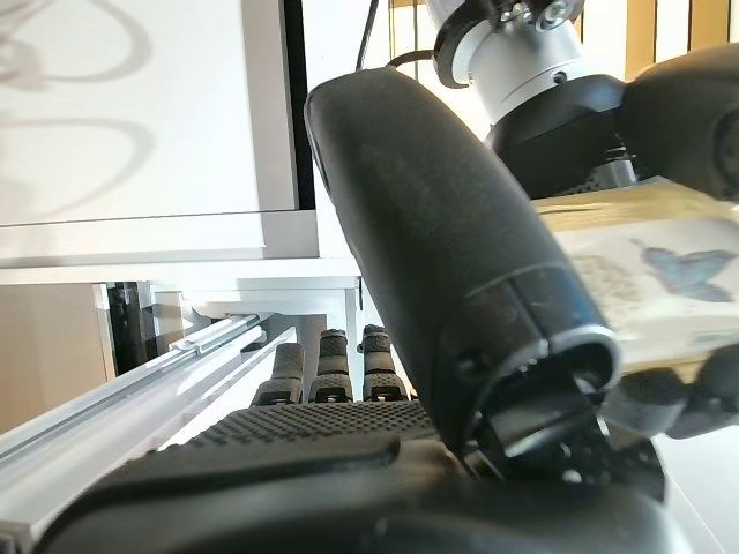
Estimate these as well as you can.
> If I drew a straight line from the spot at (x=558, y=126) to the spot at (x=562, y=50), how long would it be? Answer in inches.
1.3
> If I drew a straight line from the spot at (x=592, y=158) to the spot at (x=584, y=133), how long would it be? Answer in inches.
0.5
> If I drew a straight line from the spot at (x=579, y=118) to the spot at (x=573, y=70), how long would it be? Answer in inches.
0.9
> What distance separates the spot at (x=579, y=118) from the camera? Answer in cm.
15.2
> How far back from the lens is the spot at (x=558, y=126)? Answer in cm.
15.5
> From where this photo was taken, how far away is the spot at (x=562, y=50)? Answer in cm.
15.3
